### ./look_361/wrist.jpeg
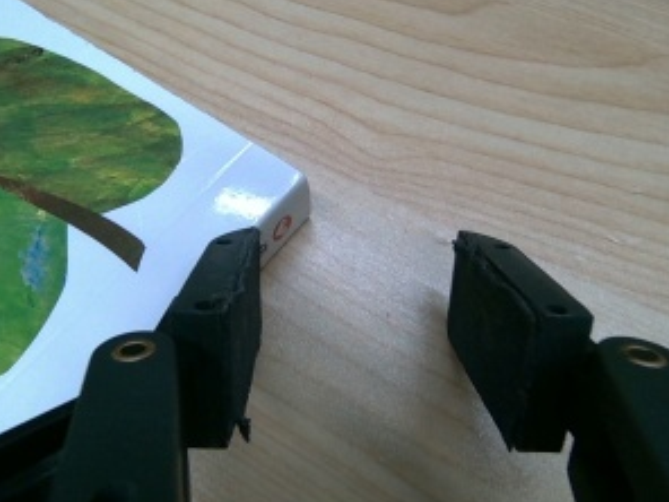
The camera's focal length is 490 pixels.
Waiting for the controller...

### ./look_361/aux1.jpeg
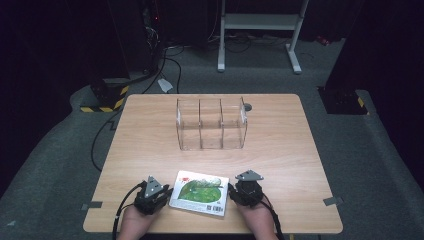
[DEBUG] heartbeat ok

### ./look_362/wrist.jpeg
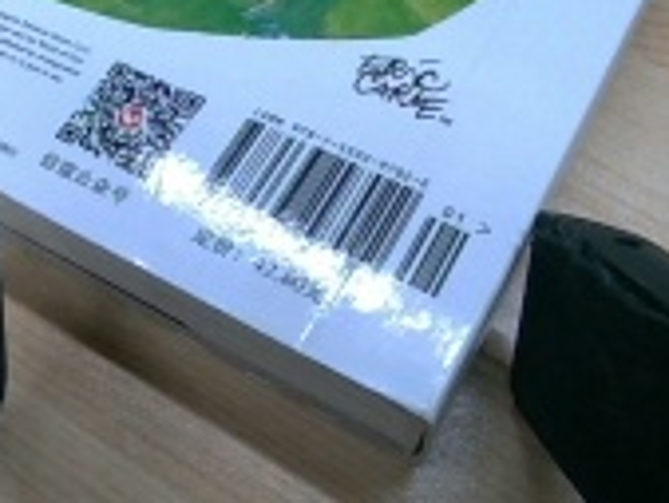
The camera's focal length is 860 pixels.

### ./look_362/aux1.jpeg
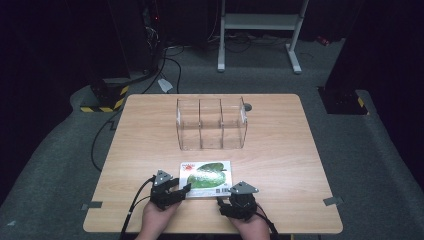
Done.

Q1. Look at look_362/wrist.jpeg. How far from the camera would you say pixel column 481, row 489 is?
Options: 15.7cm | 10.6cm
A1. 10.6cm

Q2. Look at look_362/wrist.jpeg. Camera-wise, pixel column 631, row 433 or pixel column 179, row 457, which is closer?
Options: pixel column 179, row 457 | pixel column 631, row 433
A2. pixel column 631, row 433

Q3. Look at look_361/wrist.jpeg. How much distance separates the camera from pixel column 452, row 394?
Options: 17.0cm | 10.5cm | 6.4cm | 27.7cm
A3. 10.5cm

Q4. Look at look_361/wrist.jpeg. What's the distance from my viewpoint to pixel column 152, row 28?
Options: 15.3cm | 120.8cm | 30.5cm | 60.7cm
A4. 15.3cm

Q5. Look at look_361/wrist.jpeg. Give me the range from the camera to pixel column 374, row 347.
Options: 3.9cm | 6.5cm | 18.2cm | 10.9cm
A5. 10.9cm

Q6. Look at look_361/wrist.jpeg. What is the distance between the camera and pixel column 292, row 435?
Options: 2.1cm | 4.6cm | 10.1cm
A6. 10.1cm

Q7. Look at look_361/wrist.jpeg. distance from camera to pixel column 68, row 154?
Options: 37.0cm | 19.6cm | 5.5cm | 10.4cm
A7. 10.4cm

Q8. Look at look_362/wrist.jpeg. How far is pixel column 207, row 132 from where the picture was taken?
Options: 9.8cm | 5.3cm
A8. 9.8cm

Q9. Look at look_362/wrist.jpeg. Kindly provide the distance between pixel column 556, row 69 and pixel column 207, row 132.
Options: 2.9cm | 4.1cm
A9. 4.1cm

